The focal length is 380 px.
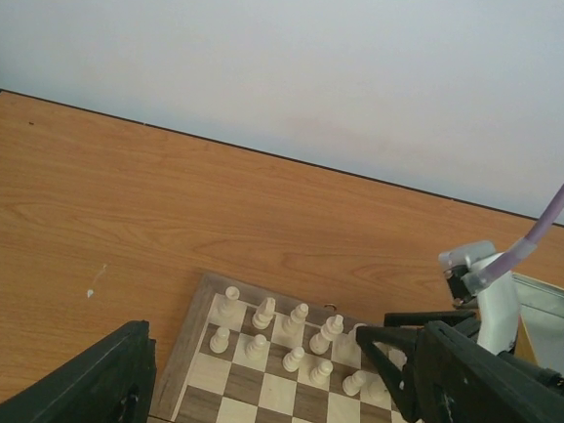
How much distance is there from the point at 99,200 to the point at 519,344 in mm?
507

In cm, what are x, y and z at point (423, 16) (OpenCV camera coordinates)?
(18.0, -24.9, 48.1)

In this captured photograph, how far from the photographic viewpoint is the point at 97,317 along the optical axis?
0.356 m

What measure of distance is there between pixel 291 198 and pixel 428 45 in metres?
0.278

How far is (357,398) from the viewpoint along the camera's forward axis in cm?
34.9

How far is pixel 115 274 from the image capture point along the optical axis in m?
0.392

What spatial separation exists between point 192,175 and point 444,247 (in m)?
0.383

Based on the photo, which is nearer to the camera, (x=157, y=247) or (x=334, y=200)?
(x=157, y=247)

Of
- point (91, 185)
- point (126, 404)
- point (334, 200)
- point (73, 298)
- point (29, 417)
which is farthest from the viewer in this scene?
point (334, 200)

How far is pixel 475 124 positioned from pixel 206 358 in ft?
1.719

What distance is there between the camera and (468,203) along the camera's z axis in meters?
0.711

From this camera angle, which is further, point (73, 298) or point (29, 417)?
point (73, 298)

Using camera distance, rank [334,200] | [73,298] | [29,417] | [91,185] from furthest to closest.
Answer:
[334,200] → [91,185] → [73,298] → [29,417]

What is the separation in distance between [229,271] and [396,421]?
0.223 meters

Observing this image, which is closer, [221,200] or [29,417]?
[29,417]

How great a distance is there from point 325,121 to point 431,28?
0.192 meters

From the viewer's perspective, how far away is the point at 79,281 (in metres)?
0.375

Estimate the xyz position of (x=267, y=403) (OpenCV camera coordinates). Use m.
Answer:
(-0.012, 0.162, 0.323)

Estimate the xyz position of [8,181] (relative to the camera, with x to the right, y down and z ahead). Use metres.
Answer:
(-0.314, -0.035, 0.432)

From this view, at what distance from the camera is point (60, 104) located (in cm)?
55.1

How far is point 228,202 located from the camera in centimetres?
50.7

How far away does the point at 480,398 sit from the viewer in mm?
65

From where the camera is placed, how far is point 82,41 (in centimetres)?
51.4
